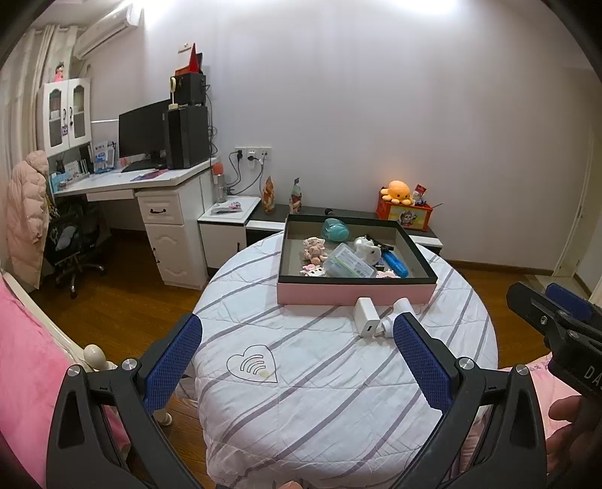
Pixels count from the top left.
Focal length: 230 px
distance from the worktop at (339,406) to point (246,115) is roughly 5.1 ft
The real-world distance between point (171,356) and point (231,90) is approximately 5.2 ft.
The camera is separated from point (246,115) by 4.3 ft.
Comparing point (111,130) and the worktop at (339,406), the more distant object is point (111,130).
The nearer to the camera, of point (412,229) and point (171,356), is point (171,356).
The distance from the camera to point (231,90) comes out to 4.0 ft.
